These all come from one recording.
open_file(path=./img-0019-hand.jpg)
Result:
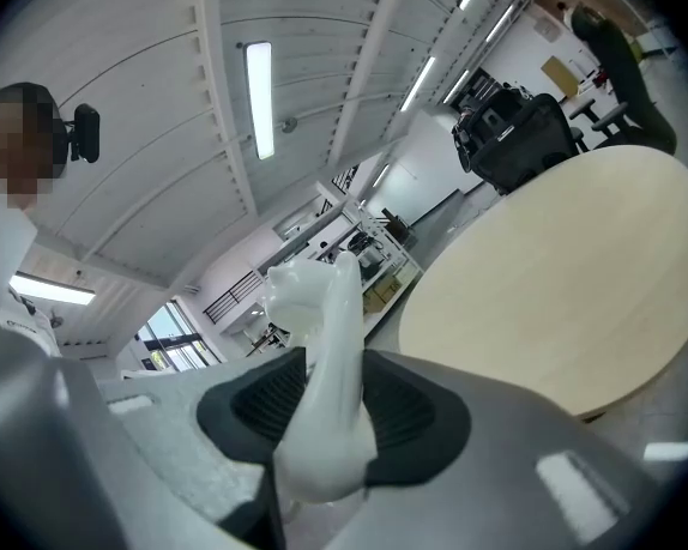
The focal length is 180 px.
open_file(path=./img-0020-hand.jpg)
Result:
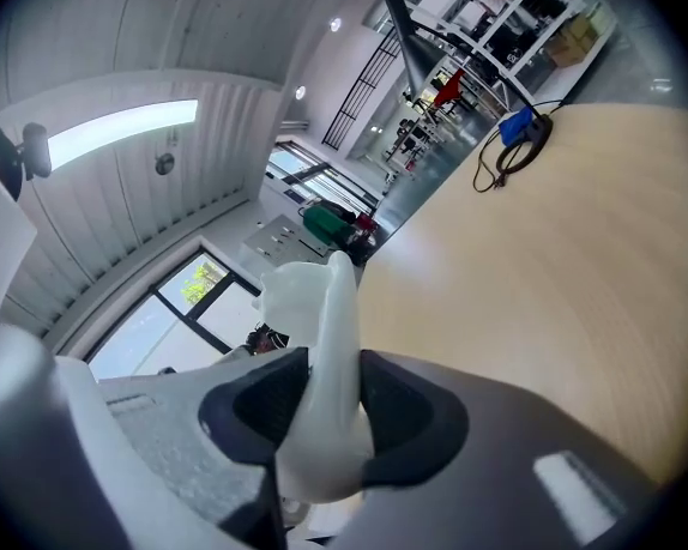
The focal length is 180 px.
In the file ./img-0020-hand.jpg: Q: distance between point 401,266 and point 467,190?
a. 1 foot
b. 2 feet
a.
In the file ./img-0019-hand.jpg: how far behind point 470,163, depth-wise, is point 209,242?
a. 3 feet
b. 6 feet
b.
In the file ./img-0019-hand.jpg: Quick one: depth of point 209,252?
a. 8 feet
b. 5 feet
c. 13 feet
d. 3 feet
a.
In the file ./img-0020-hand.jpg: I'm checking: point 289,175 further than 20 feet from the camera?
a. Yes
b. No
b.
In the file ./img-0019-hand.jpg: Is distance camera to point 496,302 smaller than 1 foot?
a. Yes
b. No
b.
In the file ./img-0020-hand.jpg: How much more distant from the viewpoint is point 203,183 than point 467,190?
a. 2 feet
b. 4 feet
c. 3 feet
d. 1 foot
b.
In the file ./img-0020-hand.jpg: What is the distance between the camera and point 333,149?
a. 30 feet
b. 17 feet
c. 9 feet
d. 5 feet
b.
